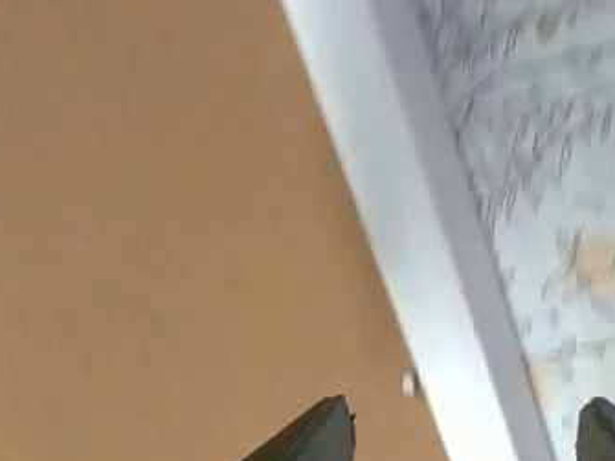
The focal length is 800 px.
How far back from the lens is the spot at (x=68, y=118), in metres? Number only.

0.218

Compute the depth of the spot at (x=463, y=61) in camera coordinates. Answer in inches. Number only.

7.1

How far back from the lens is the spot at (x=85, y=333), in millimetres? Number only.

236

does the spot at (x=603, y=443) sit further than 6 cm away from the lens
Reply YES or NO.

YES.

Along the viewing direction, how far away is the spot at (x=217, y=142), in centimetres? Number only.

20.2

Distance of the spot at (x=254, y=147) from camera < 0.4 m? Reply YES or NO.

YES.

